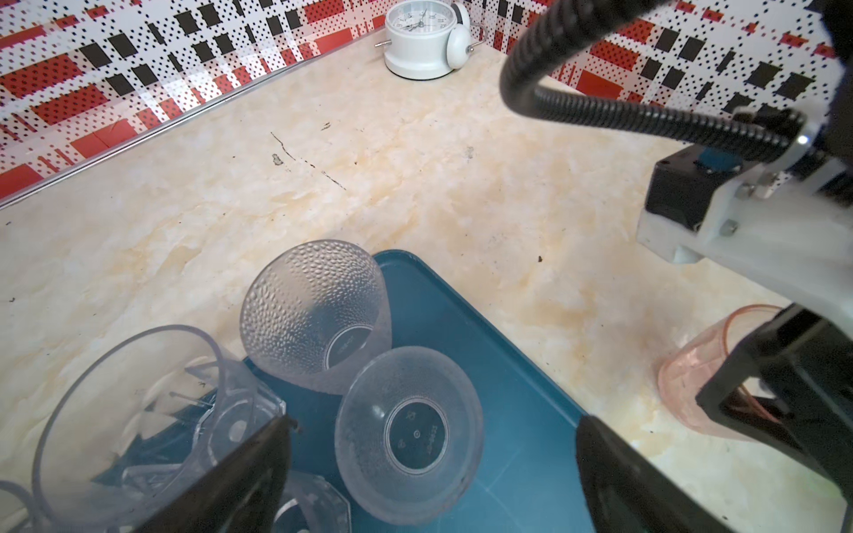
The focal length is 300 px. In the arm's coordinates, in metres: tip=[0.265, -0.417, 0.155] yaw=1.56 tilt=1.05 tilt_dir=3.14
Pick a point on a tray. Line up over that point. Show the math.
Tray: pixel (525, 495)
Spot straight below the gripper: (432, 455)
Offset right in the picture: about 0.063 m
Offset up in the picture: about -0.021 m
Picture right, in the arm's axes = (cos(yaw), sin(yaw)) = (cos(1.56), sin(1.56)) = (0.011, 1.000)
Picture up, in the arm's axes = (-sin(yaw), cos(yaw)) = (-1.000, 0.011)
Move = offset right * picture right + offset up * picture up = 0.063 * (0.011, 1.000) + (-0.021) * (-1.000, 0.011) = (0.022, 0.063) m
New position = tip + move = (0.265, -0.417) + (0.022, 0.063) = (0.287, -0.354) m
Length of the move = sqrt(0.022^2 + 0.063^2) = 0.067 m
Already lined up (within 0.02 m)? 0.067 >= 0.02, so no
